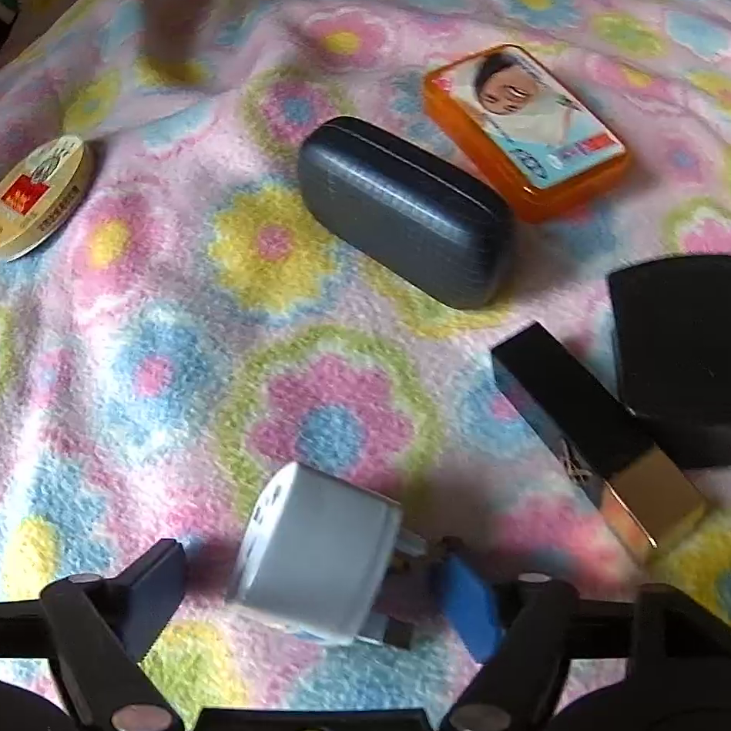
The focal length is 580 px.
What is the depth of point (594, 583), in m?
0.134
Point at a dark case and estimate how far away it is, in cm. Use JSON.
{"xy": [400, 204], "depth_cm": 17.4}
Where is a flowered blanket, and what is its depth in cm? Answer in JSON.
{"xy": [11, 427], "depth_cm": 19.7}
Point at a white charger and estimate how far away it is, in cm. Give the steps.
Position in the image: (319, 541)
Edges: (310, 638), (360, 487)
Size in pixels = √((360 - 310)² + (638 - 487)²) = 159 px
True size ≈ 3.6 cm
Distance from the camera = focal length × true size / size in pixels = 580 × 3.6 / 159 = 13.1 cm
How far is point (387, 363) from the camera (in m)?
0.191
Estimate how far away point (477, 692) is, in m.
0.065
